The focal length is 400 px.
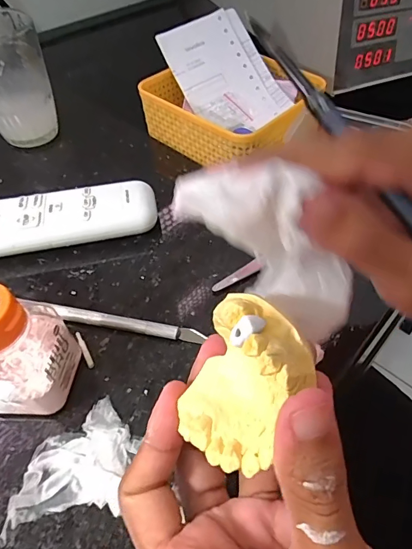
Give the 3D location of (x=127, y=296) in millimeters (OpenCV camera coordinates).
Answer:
(-47, 13, 276)

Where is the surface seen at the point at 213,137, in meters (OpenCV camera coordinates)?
(0.010, -0.114, 0.332)

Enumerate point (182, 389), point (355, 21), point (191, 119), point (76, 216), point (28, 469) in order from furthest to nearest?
point (355, 21) → point (191, 119) → point (76, 216) → point (28, 469) → point (182, 389)

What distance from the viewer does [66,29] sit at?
59.9cm

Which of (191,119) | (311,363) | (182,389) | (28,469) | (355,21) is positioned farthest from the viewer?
(355,21)

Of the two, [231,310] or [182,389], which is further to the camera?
[182,389]

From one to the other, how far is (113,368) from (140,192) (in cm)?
13.2

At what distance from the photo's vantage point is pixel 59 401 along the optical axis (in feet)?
0.753

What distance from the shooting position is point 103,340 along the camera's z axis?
0.844ft

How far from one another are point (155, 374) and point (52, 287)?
0.321 feet

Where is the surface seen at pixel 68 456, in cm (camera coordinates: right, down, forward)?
(-6.4, 8.9, 21.5)

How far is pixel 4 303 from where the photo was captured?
19.2 cm

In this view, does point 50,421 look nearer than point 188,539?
No

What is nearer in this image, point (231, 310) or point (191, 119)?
point (231, 310)

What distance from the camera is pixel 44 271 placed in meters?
0.297

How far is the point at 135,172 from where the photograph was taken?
14.10 inches

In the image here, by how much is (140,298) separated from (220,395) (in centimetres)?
12.8

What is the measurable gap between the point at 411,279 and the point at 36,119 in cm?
35.0

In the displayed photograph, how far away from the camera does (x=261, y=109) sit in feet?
1.240

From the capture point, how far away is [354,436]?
0.477m

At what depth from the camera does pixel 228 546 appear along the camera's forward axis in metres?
0.147

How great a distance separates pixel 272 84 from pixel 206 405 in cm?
33.0

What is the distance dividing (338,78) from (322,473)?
0.411 meters
